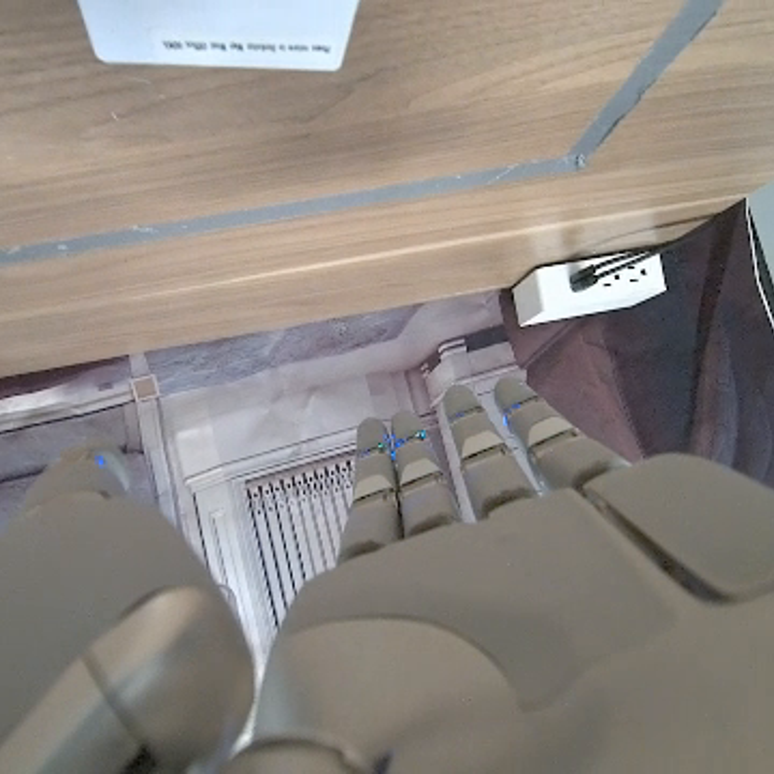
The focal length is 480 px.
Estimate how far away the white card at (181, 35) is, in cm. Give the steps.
True size ≈ 8.6 cm
Edge pixels: (89, 35), (349, 35)
Size in the image = 349 − 89 = 260 px
Distance from the camera = focal length × true size / size in the image = 480 × 8.6 / 260 = 15.9 cm
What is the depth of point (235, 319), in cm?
48.4
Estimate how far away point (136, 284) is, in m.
0.351
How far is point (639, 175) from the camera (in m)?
0.347
